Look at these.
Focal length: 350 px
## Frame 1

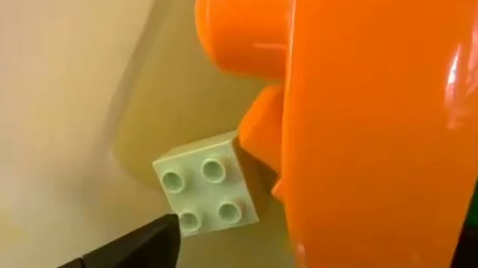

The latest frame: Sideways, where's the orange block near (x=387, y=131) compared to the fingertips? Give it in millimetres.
right: 11

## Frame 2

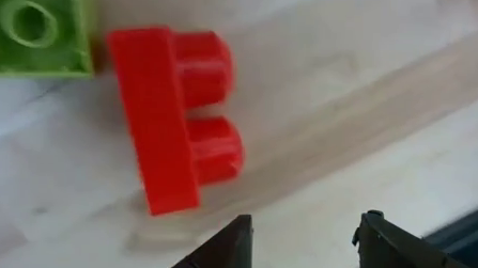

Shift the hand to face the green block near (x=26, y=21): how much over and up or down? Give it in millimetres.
left: 87, up: 62

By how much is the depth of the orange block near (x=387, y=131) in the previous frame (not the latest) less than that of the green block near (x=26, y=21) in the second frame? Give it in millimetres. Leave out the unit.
44

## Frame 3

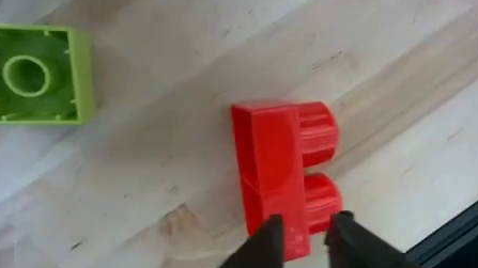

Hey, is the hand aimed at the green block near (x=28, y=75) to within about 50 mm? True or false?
False.

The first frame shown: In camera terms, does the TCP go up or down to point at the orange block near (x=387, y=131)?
up

